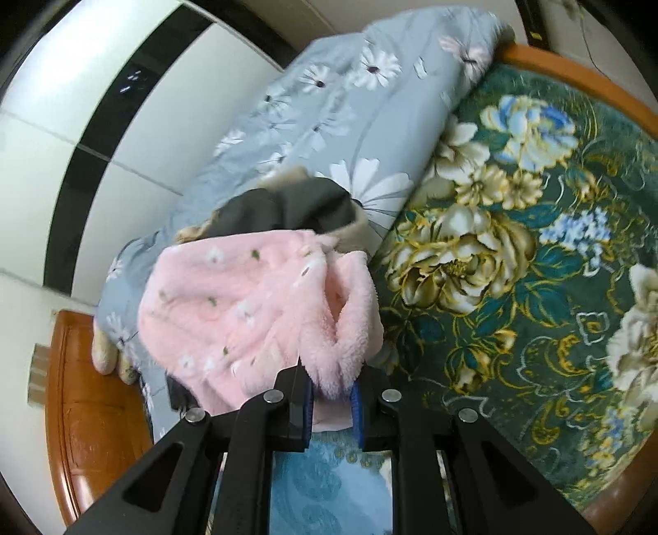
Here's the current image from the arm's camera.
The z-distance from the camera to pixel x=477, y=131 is 326 mm.
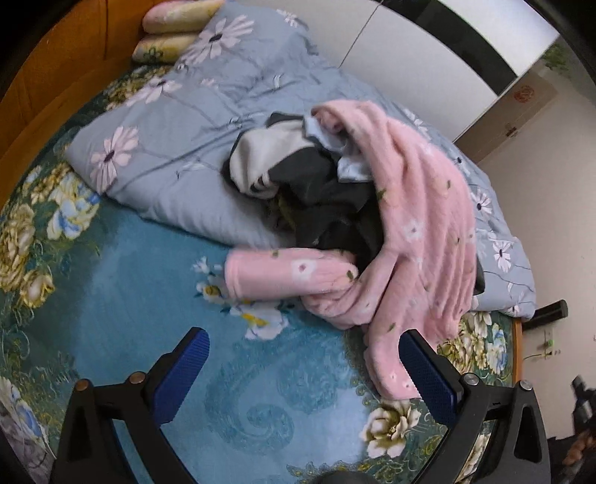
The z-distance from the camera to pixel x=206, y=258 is 383 mm.
